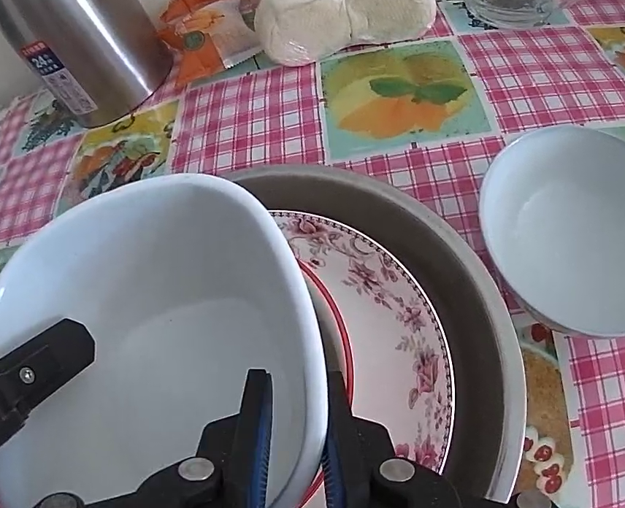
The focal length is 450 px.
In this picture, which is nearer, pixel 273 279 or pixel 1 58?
pixel 273 279

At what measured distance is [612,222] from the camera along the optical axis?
19.8cm

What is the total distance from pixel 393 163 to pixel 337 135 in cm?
4.8

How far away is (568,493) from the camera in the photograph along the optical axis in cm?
16.8

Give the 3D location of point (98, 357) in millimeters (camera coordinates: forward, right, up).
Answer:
(153, -80, -39)

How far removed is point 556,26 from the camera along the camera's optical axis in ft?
1.043

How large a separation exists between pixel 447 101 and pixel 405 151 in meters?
0.054

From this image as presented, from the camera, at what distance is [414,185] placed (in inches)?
10.80

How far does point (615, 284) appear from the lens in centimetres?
18.7

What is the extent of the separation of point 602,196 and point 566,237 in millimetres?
33

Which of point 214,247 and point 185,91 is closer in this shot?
point 214,247

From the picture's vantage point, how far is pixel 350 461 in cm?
7.9

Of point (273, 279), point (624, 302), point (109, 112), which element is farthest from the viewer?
point (109, 112)

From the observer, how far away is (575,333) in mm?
159

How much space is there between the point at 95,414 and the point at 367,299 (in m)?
0.125

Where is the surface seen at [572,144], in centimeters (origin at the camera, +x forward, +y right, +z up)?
(20.4, 13.8, 5.8)

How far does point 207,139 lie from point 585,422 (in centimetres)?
32.1

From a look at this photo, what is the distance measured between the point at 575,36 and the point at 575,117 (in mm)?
110

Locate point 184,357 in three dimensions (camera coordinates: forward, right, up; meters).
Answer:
(0.159, -0.047, -0.038)

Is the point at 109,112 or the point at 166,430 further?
the point at 109,112

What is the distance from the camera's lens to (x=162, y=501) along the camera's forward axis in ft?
0.208

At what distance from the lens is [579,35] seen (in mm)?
306

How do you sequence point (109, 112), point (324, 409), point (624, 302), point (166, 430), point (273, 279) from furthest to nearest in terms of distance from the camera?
point (109, 112), point (624, 302), point (166, 430), point (273, 279), point (324, 409)
